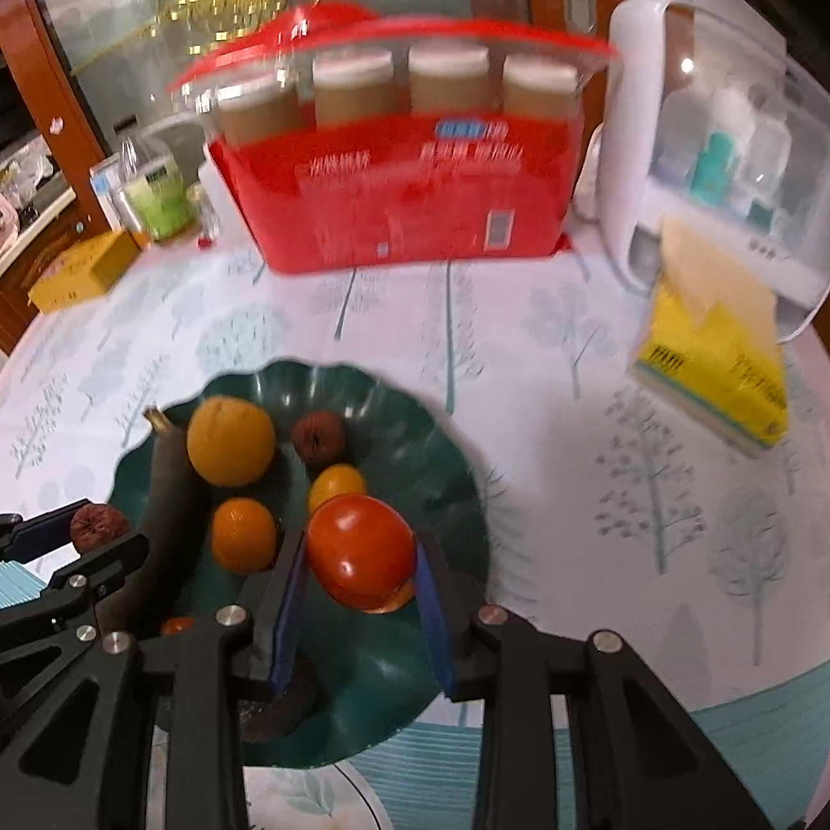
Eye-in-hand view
Q: To centre the yellow tissue pack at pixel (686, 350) in view, should the wrist camera pan right or left?
A: right
Q: Which way should the camera pan to push the yellow tissue pack out of the frame as quickly as possible: left or right?
A: left
Q: With scissors working down from the picture's top, which of the red cherry tomato at pixel (359, 546) or the yellow tissue pack do they reach first?
A: the yellow tissue pack
Q: Suppose the image is mirrored top-to-bottom; is the red cherry tomato at pixel (359, 546) then positioned higher in it than the yellow tissue pack?
A: yes
